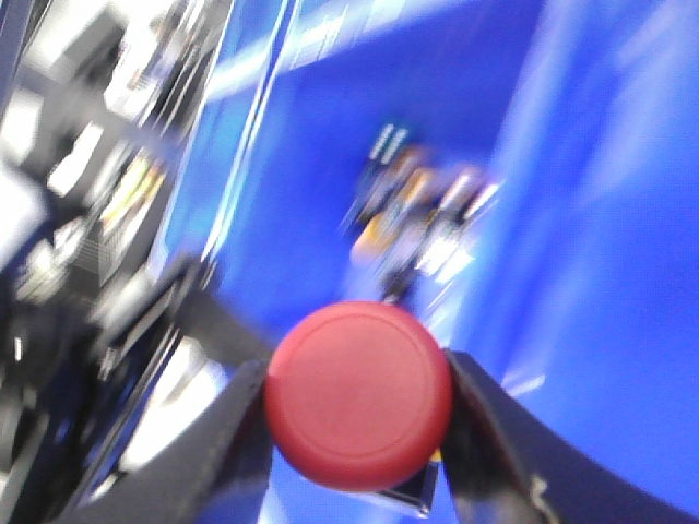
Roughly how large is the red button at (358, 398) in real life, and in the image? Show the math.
True size ≈ 3.5 cm
Edges: (358, 301), (358, 490)
Apparent size = 490 - 301 = 189 px
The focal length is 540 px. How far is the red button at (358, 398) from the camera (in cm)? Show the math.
Depth = focal length · true size / apparent size = 540 · 3.5 / 189 = 10.0 cm
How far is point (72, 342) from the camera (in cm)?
21.5
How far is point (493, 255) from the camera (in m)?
0.229
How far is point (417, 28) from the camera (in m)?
0.348
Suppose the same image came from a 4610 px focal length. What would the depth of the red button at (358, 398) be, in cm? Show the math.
Depth = focal length · true size / apparent size = 4610 · 3.5 / 189 = 85.4 cm
